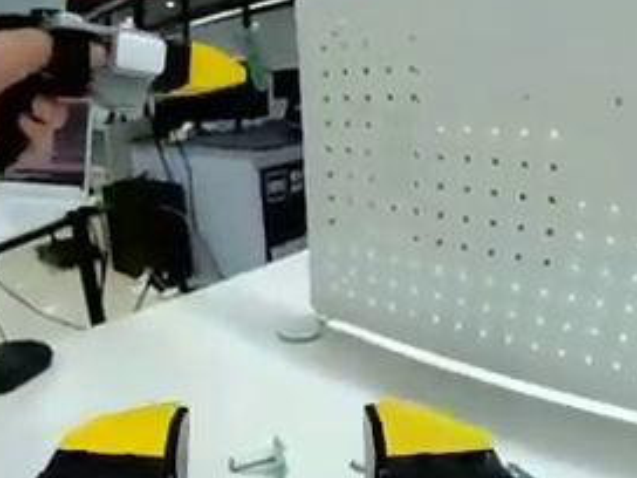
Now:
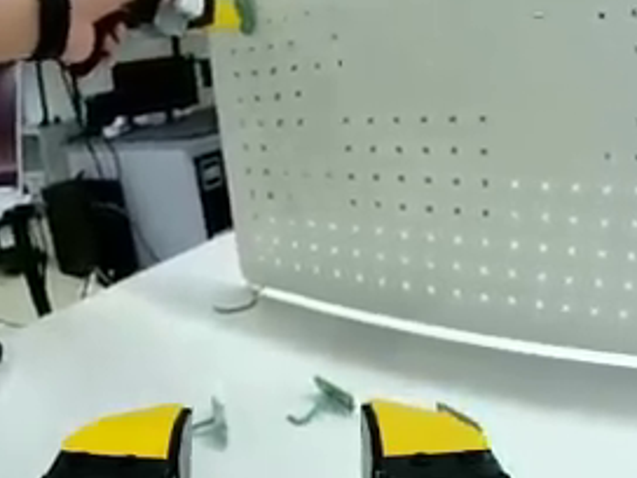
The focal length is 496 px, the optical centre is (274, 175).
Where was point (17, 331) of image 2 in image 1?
[71, 336]
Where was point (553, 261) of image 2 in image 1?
[609, 317]
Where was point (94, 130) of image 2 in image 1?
[162, 132]
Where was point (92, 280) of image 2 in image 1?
[145, 281]
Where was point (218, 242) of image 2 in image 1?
[284, 264]
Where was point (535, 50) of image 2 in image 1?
[613, 100]
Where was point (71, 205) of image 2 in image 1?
[131, 203]
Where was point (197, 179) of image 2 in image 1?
[262, 191]
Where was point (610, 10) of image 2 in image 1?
out of view
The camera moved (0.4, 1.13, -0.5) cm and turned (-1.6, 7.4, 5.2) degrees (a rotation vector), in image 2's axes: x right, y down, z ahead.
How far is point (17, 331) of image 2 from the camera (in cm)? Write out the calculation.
Match in image 1: (71, 336)
Lens distortion: too large to triangulate
Estimated depth ≈ 53.3 cm
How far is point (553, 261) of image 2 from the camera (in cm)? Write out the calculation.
Match in image 1: (609, 317)
Lens distortion: too large to triangulate
Estimated depth ≈ 35.1 cm
